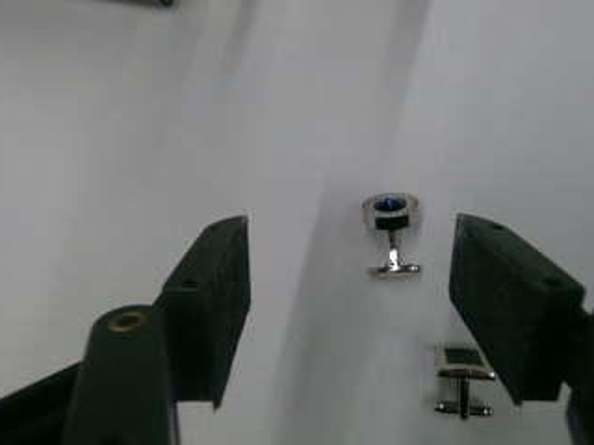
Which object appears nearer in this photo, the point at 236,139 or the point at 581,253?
the point at 581,253

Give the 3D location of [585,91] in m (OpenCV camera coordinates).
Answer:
(0.097, -0.044, 0.132)

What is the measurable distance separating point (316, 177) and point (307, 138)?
0.016m

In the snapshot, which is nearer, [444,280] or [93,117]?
[444,280]

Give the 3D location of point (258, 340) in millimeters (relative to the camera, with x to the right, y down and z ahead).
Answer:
(-14, 43, 147)

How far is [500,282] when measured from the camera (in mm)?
79

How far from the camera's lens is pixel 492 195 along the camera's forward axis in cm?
13.4

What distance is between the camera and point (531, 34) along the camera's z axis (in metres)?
0.138

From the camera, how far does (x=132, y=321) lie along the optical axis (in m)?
0.067

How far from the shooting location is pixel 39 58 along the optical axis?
0.188 m

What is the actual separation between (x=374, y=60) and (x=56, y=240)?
0.149m

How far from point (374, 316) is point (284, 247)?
0.040 metres

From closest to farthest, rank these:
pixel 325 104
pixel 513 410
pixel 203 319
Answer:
pixel 203 319 < pixel 513 410 < pixel 325 104

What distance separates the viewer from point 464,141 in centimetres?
13.9

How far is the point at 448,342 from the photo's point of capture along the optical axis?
13.2 centimetres

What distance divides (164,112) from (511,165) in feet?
0.443

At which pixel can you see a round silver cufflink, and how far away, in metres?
(390,230), 0.133 metres

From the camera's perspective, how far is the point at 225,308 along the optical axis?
0.269 ft

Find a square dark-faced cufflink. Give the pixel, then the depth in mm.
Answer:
(464, 377), 118 mm
